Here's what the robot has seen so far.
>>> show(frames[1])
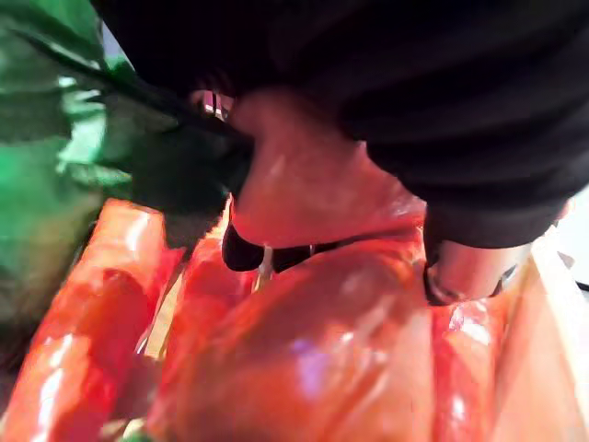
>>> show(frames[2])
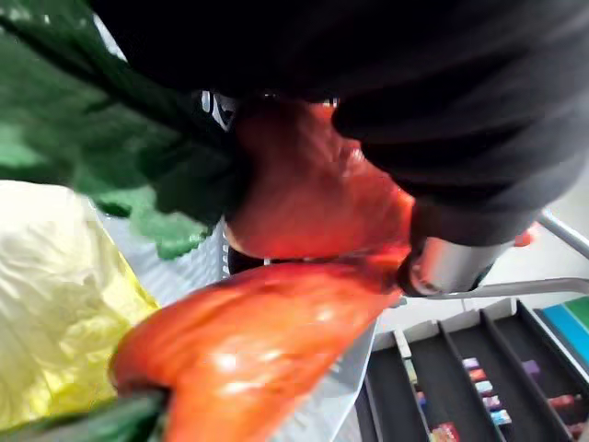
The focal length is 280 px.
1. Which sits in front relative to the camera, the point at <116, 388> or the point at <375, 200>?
The point at <116, 388> is the nearer one.
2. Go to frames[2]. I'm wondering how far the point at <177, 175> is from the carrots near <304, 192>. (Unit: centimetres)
About 3.9 cm, straight-line.
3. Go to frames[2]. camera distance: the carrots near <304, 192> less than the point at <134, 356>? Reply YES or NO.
NO
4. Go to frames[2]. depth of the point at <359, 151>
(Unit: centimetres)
Maybe 8.8 cm.
